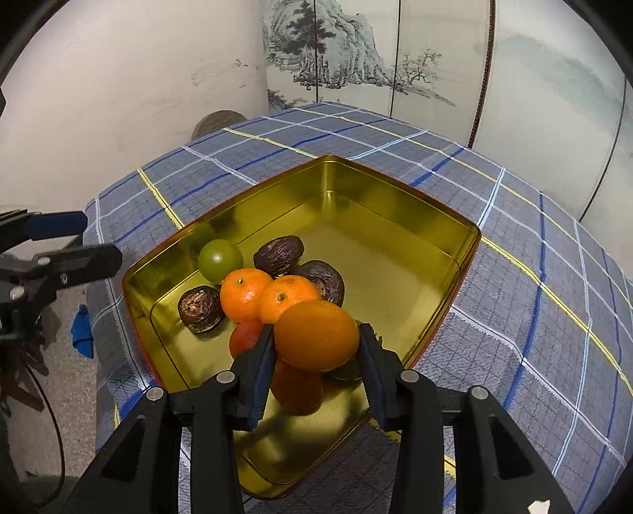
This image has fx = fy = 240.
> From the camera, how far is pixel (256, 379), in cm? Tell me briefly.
The depth of pixel (256, 379) is 7.7 centimetres.
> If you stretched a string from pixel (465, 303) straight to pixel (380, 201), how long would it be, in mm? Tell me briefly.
In the real scene, pixel (465, 303) and pixel (380, 201) are separated by 128 millimetres, point to point.
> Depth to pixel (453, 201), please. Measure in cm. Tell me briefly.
The distance between the lens and pixel (453, 201) is 27.5 centimetres.
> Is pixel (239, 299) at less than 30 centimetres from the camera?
Yes
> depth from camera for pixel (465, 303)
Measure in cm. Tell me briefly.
Relative to the camera, pixel (465, 303) sits at a depth of 17.8 centimetres.
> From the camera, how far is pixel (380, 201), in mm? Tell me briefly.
The estimated depth of pixel (380, 201) from the camera is 232 millimetres.
